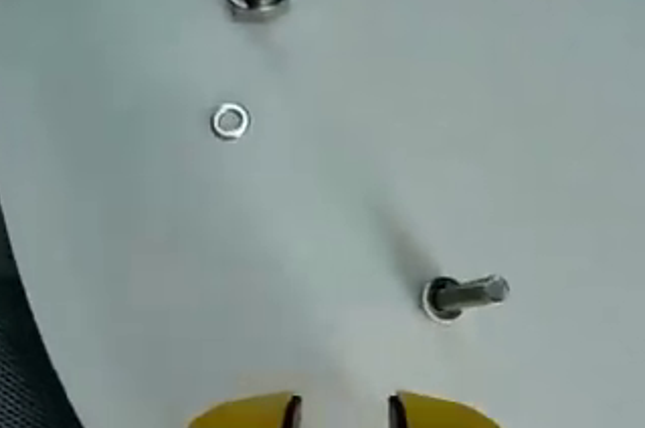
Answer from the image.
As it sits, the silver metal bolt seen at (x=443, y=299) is 6.1cm tall.
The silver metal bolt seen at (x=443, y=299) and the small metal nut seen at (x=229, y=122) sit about 12.7cm from each other.
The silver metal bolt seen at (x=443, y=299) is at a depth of 16.7cm.
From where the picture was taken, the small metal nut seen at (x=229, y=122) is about 19.9cm away.
